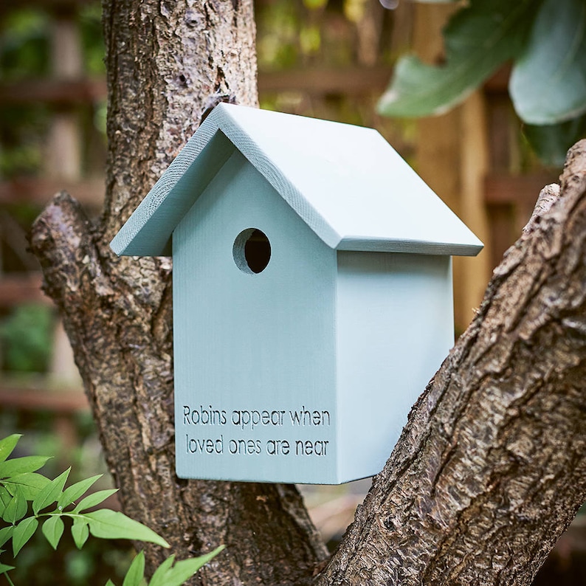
Q1. the round entrance hole broader than 8cm
Yes or no?
A1. No.

Q2. how long is the thing, the large green leaf at pixel [120, 528]
(in centimeters)
A2. Around 4.9cm.

Q3. What's the distance from my viewpoint to the round entrance hole, in centimeters?
A3. Around 89.4cm.

Q4. Tell me the distance from the viewpoint to the pitched roof. (in centimeters)
A4. Around 76.7cm.

Q5. How long do you think the pitched roof is, in centimeters?
A5. Around 21.3cm.

Q6. Work out whether the birdhouse at pixel [297, 295] or the large green leaf at pixel [120, 528] is the more distant one.
A6. The birdhouse.

